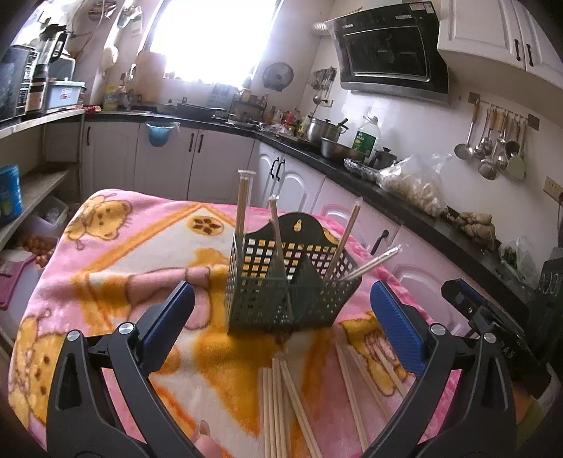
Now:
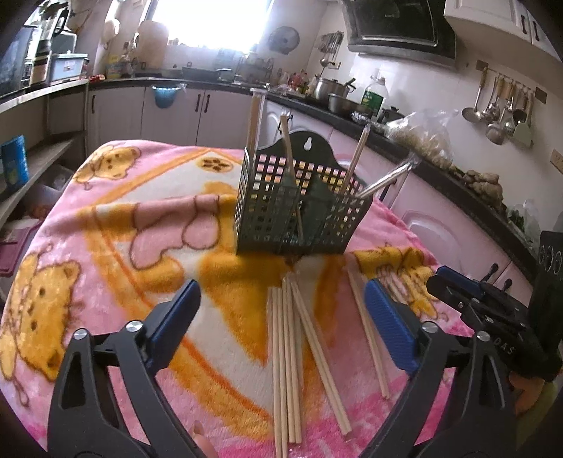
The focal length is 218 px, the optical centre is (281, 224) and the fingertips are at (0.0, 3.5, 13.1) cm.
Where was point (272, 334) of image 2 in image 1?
[263, 410]
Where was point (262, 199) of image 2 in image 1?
[252, 283]
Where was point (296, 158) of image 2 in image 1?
[285, 240]
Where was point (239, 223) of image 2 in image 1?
[231, 304]
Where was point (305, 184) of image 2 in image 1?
[294, 263]
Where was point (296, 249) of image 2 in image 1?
[285, 326]
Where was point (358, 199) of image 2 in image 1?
[346, 281]
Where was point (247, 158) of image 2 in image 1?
[235, 245]
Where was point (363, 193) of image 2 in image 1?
[351, 275]
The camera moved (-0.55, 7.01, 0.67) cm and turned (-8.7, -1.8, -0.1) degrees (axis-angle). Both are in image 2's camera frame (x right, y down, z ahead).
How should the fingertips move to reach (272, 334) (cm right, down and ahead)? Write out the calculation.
Match in image 1: (263, 410)
Lens distortion: too large to triangulate
Depth by eye ≈ 20.3 cm
Right of the camera ≈ -0.9 cm
Down from the camera ≈ 11.2 cm
From the fingertips = (right, down, depth) − fingertips = (-0.9, 11.2, 20.3) − (0.0, 3.5, 13.1) = (-0.9, 7.7, 7.2) cm
Between the fingers? no
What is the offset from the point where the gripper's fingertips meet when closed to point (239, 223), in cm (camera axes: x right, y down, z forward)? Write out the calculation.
Match in image 1: (231, 304)
Lens distortion: too large to triangulate
Depth by eye ≈ 26.5 cm
Right of the camera = (x − centre x) × depth ÷ focal length = (239 − 281) × 26.5 ÷ 218 = -5.1 cm
Down from the camera = (y − centre y) × depth ÷ focal length = (223 − 224) × 26.5 ÷ 218 = -0.1 cm
From the fingertips = (right, down, depth) − fingertips = (-5.1, -0.1, 26.5) − (0.0, 3.5, 13.1) = (-5.1, -3.6, 13.4) cm
Between the fingers? no
